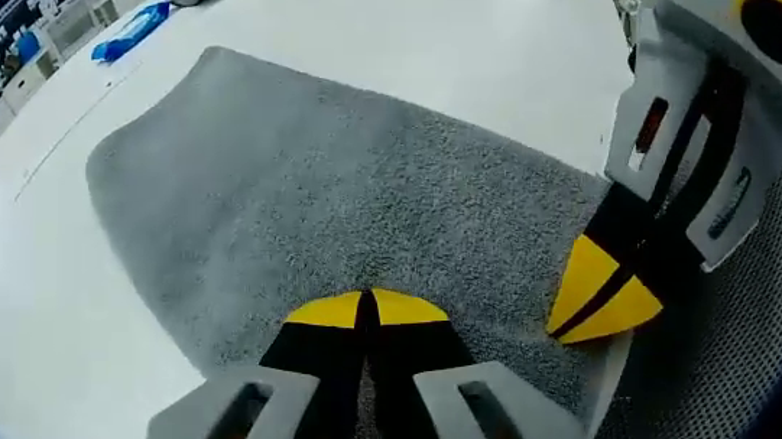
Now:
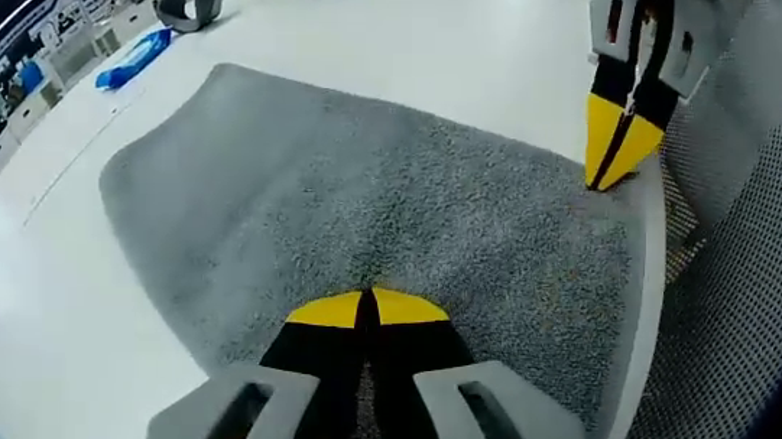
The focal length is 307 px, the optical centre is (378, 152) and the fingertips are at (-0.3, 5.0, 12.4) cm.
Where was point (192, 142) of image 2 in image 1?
[185, 119]
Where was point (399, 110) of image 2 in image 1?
[395, 104]
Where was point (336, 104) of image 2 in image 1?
[330, 95]
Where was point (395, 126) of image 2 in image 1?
[390, 121]
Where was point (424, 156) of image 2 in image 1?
[420, 155]
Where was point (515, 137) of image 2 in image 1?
[511, 137]
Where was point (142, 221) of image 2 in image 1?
[130, 212]
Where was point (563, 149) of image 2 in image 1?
[555, 151]
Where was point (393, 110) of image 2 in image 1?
[389, 103]
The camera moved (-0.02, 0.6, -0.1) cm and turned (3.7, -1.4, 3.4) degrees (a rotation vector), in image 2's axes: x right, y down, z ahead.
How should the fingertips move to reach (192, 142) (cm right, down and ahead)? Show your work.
Match in image 1: (185, 119)
Lens distortion: too large to triangulate
Depth by eye ≈ 21.0 cm
Right of the camera ≈ -14.6 cm
Down from the camera ≈ -0.8 cm
From the fingertips = (right, down, depth) − fingertips = (-14.6, -0.8, 21.0) − (-0.3, 5.0, 12.4) = (-14.3, -5.8, 8.6) cm
If I closed now, would that point be between the fingertips? no
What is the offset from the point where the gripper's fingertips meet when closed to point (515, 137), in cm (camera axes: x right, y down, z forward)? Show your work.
Match in image 1: (511, 137)
Lens distortion: too large to triangulate
Depth by eye ≈ 18.2 cm
Right of the camera ≈ 8.7 cm
Down from the camera ≈ -0.9 cm
From the fingertips = (right, down, depth) − fingertips = (8.7, -0.9, 18.2) − (-0.3, 5.0, 12.4) = (9.0, -5.9, 5.8) cm
If I closed now, would that point be between the fingertips? no
